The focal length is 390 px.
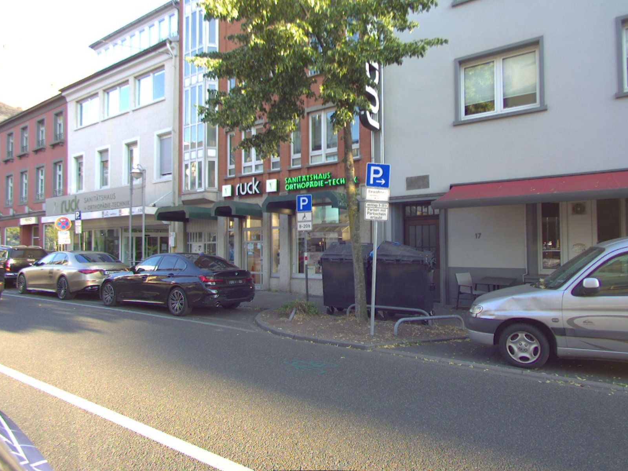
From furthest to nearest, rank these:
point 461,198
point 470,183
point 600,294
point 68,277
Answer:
1. point 68,277
2. point 470,183
3. point 461,198
4. point 600,294

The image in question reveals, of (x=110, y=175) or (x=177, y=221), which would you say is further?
(x=110, y=175)

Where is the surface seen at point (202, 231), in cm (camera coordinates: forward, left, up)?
(1539, 435, 14)

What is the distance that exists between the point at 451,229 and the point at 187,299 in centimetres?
666

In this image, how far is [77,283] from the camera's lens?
11.6 meters

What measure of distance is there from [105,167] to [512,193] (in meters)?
19.5

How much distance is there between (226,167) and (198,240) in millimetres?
3099

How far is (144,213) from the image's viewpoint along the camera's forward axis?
48.3ft

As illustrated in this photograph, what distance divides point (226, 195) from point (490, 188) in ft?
29.8

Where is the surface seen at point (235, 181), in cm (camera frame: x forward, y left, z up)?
(1429, 285, 193)

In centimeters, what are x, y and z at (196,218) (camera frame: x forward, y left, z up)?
(1397, 419, 59)

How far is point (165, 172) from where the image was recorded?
1705 cm

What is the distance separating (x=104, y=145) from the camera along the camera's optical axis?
769 inches

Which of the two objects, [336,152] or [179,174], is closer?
[336,152]

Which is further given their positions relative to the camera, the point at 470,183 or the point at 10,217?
the point at 10,217

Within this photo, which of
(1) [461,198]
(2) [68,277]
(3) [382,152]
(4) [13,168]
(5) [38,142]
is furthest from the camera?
(4) [13,168]

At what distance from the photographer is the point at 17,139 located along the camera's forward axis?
25615mm

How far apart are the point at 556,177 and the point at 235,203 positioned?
887cm

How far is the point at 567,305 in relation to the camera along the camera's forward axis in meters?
4.68

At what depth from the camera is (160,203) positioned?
16876 millimetres

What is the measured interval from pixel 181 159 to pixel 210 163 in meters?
1.14

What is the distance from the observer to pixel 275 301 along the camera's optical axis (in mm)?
11556

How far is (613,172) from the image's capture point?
25.8 ft
